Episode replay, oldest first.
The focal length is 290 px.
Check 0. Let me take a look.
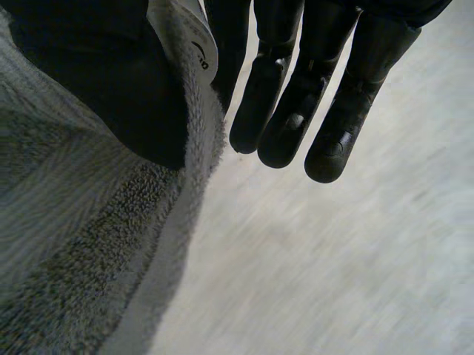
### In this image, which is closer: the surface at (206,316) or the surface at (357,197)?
the surface at (206,316)

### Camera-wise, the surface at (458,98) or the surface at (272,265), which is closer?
the surface at (272,265)

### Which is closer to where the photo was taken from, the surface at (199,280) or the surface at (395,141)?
the surface at (199,280)

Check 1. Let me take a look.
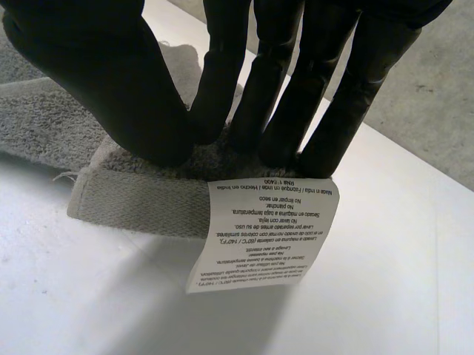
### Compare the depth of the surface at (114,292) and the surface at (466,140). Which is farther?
the surface at (466,140)

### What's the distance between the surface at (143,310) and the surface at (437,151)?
60.0 cm

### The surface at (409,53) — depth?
51.8 cm

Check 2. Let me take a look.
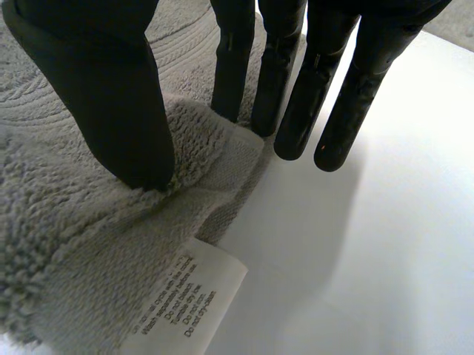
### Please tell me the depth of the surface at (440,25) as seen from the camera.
46.3 cm

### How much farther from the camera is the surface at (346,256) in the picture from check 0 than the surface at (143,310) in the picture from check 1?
36.7 cm

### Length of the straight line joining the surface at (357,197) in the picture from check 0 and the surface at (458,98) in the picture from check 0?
37.3 cm

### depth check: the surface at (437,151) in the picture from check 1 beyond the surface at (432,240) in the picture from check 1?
yes

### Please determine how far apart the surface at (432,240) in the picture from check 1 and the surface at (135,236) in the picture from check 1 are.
33.7 cm

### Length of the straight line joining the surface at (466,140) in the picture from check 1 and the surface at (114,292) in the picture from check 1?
61.9 cm

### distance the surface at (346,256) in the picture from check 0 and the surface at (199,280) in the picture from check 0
26.6 cm

